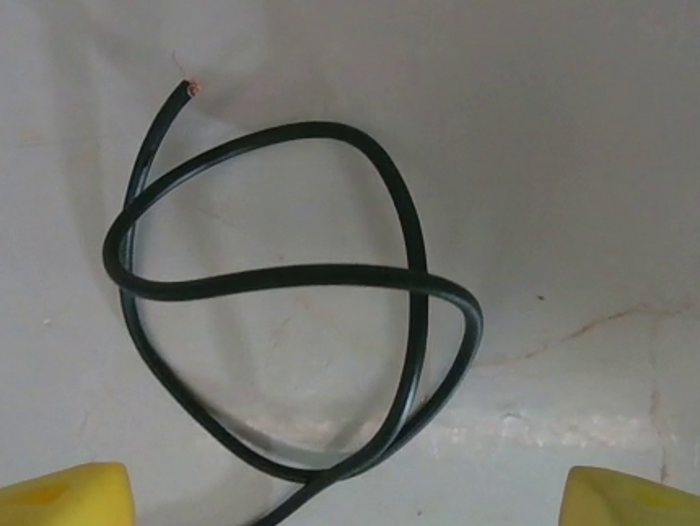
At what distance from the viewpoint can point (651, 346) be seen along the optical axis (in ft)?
0.403

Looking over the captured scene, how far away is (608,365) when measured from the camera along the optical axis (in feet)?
0.411

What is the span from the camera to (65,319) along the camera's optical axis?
150 mm

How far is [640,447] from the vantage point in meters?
0.128

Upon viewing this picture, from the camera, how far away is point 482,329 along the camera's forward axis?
129 millimetres

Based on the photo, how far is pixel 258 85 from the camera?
12.7 centimetres

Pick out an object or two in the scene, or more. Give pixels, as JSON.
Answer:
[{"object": "looped black cable", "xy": [293, 302]}]

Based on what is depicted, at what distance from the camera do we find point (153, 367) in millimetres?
145

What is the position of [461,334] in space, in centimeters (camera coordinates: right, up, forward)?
(2.3, -1.5, 13.0)

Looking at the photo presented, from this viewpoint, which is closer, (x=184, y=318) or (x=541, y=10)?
(x=541, y=10)

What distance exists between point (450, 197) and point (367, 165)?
0.017 metres

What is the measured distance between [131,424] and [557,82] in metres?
0.121

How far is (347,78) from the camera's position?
12.3 cm

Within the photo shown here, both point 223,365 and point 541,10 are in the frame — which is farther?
point 223,365

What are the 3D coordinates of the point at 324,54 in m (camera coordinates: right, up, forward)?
(-0.005, 0.040, 0.123)

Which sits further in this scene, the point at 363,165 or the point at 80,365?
the point at 80,365

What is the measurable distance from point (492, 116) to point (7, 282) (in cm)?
11.7

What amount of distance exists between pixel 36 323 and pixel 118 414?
0.096 ft
